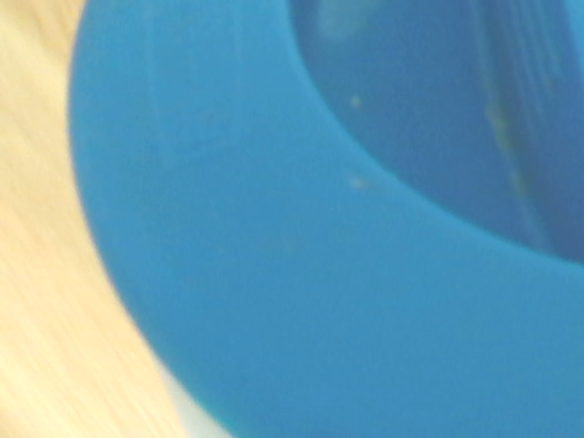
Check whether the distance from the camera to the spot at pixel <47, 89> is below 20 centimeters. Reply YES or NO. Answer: NO
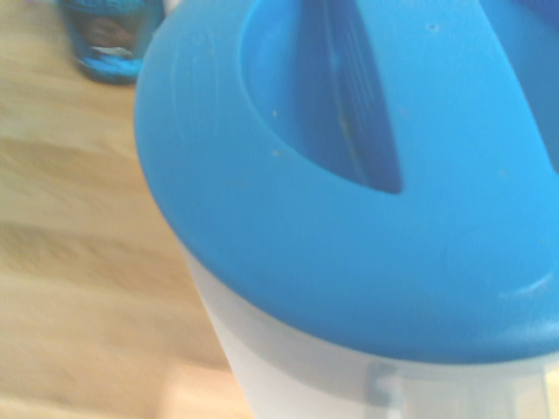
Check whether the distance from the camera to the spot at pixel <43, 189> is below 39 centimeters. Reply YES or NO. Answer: NO
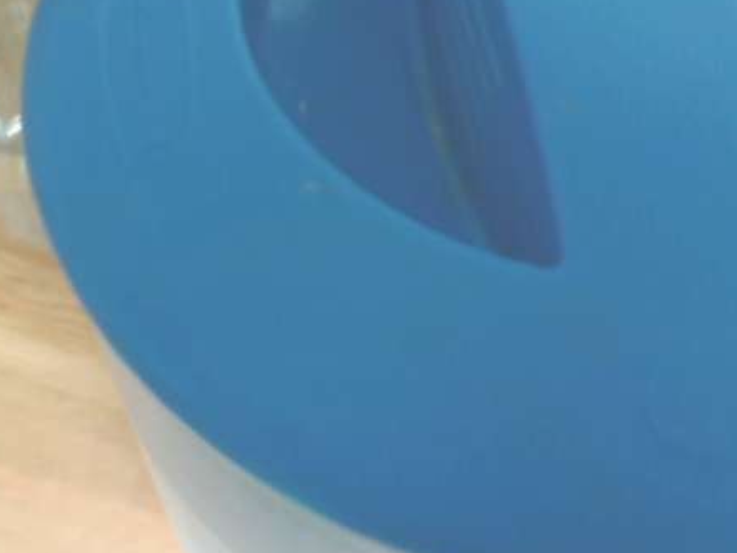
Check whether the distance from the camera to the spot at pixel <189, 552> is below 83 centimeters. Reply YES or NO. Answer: YES
